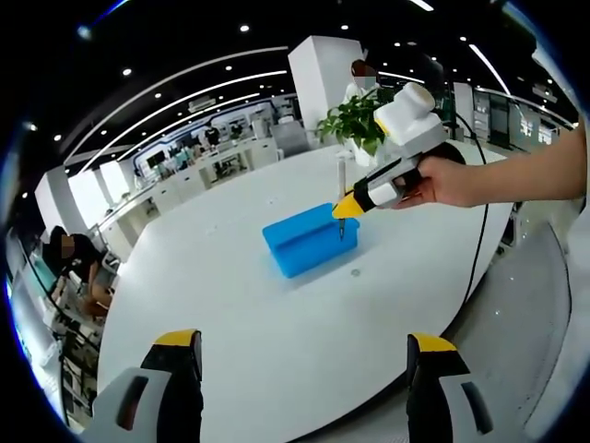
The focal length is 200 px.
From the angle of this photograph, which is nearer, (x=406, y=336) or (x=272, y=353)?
(x=406, y=336)

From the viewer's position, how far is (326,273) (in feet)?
1.144

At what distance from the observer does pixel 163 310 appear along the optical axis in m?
0.339

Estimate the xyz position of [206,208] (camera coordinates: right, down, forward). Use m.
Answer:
(-0.432, -0.135, 0.761)

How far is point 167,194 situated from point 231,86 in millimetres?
3560

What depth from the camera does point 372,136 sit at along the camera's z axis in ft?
2.047

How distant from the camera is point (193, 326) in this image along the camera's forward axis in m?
0.300

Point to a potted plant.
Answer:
(355,121)

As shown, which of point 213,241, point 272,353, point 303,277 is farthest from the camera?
point 213,241

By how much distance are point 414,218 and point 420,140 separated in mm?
298

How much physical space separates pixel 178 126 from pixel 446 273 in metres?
5.686

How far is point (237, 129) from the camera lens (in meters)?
4.219

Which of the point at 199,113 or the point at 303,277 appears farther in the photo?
the point at 199,113

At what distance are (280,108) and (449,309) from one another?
18.169 ft

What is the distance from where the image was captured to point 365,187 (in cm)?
23.4

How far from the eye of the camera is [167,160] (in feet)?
11.676

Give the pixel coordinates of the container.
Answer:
(309, 242)

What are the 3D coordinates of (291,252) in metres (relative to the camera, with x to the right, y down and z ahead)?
(-0.031, 0.028, 0.411)

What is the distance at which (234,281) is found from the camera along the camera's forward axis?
0.380m
